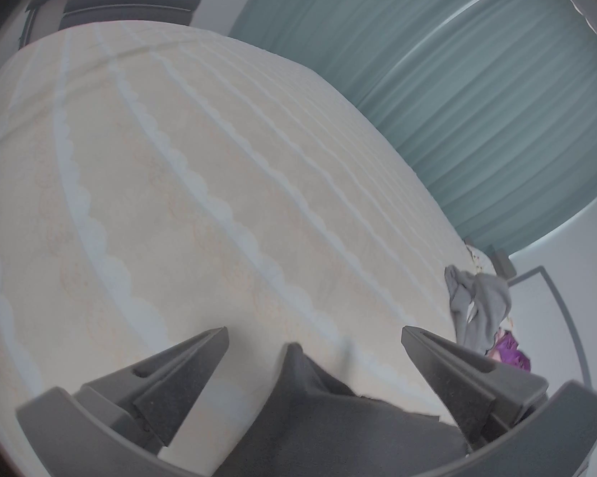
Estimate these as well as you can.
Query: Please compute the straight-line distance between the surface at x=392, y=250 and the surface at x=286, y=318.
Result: About 0.195 m.
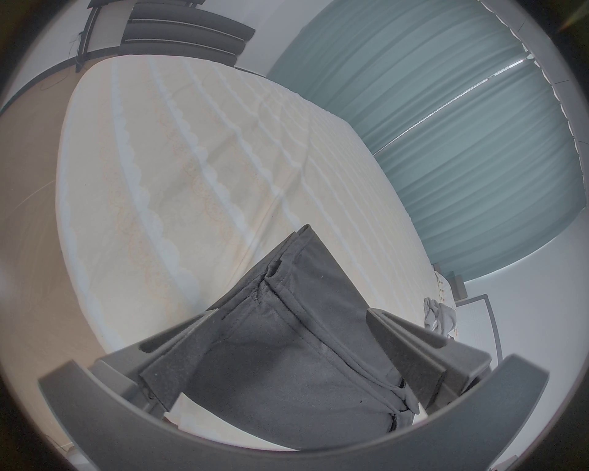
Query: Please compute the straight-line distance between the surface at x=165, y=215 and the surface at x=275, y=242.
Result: About 0.115 m.
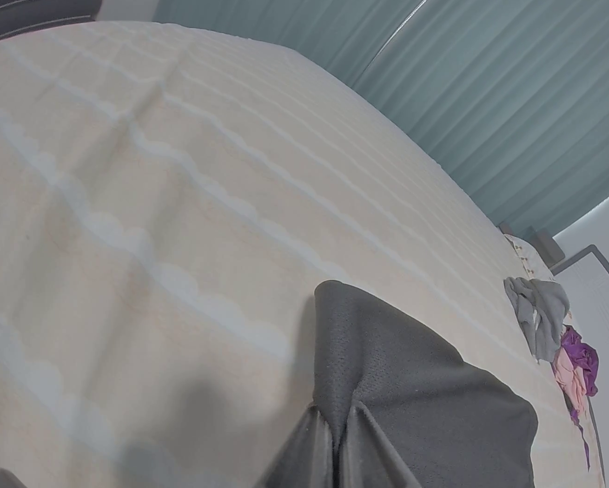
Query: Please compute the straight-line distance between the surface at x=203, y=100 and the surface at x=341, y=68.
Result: About 1.304 m.
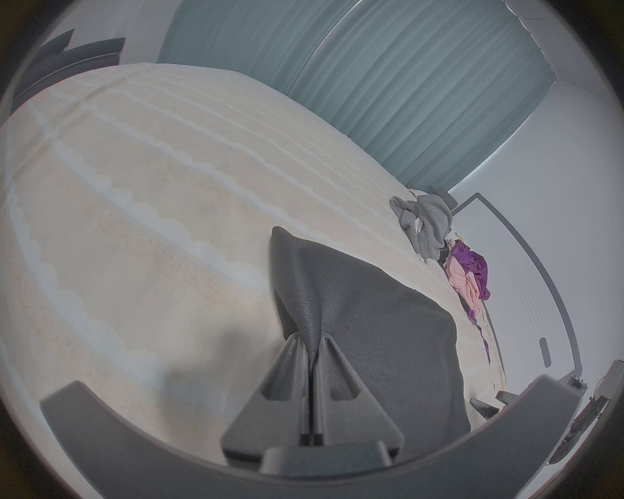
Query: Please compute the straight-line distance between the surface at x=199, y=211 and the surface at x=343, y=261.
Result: About 0.127 m.
